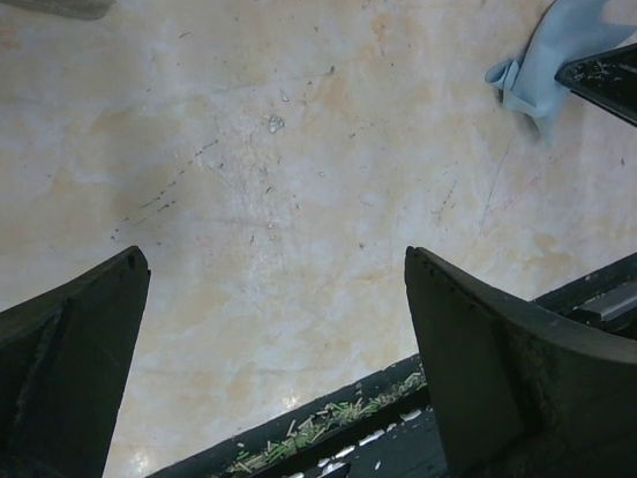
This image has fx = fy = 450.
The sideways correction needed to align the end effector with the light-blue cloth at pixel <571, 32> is 20.6 cm right.
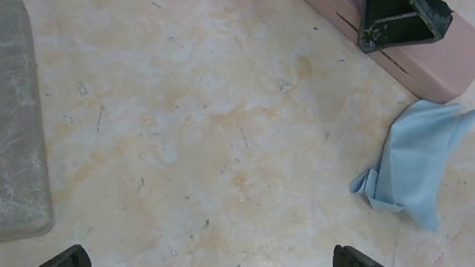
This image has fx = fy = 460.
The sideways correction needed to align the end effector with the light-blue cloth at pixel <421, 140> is 16.7 cm right.
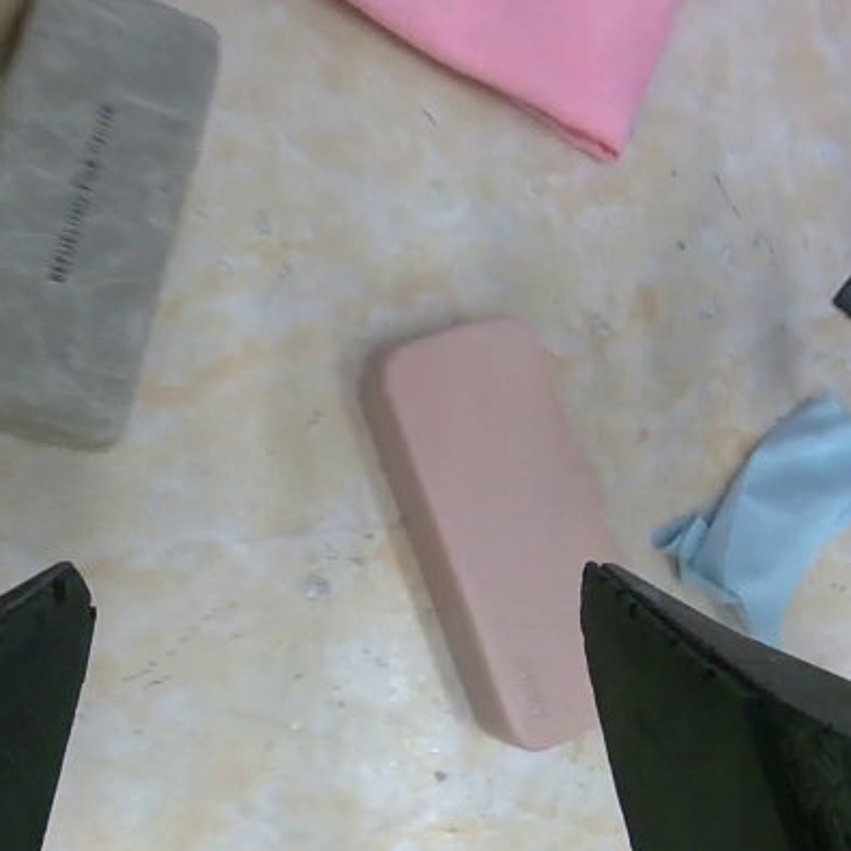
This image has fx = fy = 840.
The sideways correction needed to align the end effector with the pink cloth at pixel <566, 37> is 9.7 cm right.
